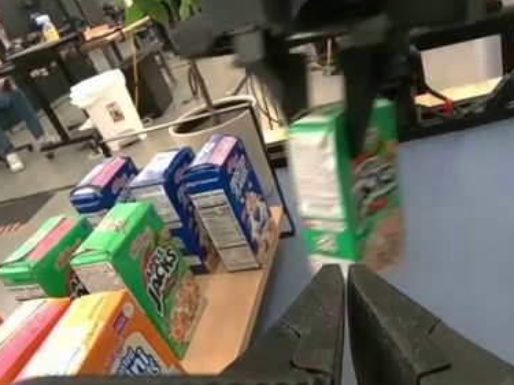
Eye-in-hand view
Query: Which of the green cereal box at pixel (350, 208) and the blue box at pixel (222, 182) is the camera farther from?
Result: blue box
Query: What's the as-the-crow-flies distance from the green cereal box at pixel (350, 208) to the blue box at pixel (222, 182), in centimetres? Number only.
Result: 16.3
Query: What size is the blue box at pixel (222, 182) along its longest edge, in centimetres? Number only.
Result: 13.3
